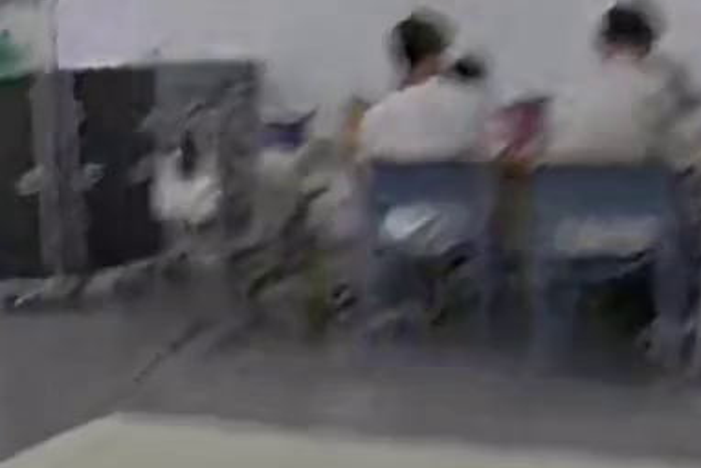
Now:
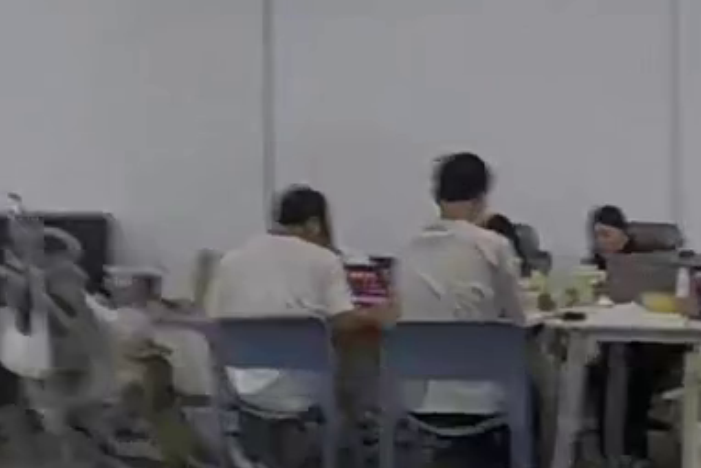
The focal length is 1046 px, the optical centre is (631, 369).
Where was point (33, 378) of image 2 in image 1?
[192, 224]
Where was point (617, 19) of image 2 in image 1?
out of view
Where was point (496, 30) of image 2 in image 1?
out of view
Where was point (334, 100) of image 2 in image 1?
out of view
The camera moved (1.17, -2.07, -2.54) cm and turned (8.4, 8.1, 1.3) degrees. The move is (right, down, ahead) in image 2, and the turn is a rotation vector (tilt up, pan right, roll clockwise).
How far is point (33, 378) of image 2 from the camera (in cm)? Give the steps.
Same point in image 1: (192, 224)
Lens distortion: too large to triangulate
Estimated depth ≈ 377.9 cm
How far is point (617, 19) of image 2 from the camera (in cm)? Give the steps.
Same point in image 1: out of view, so can't triangulate
Estimated depth ≈ 600.7 cm
